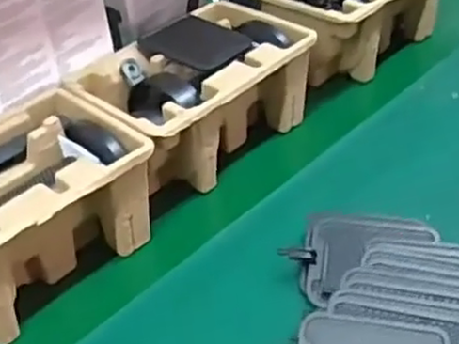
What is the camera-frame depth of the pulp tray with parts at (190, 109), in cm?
69.6
